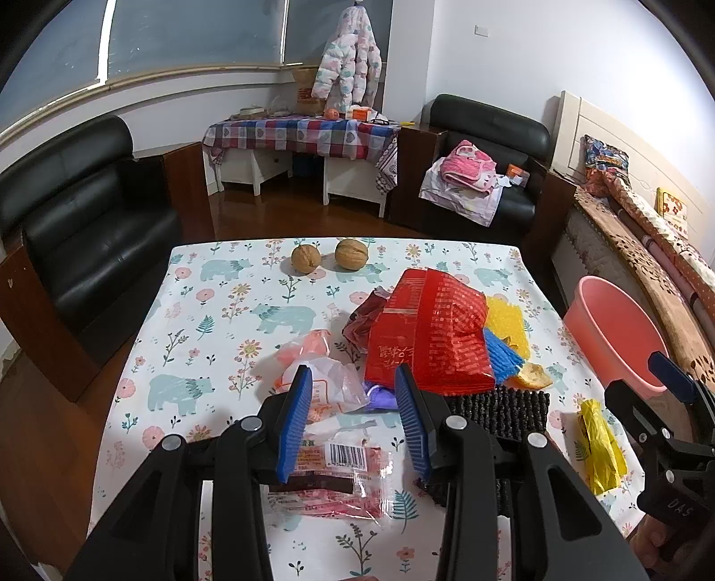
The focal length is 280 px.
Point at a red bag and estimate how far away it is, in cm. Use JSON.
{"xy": [430, 323], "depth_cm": 17.8}
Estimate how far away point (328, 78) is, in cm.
116.7
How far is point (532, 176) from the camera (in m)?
1.145
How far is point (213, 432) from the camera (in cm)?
17.2
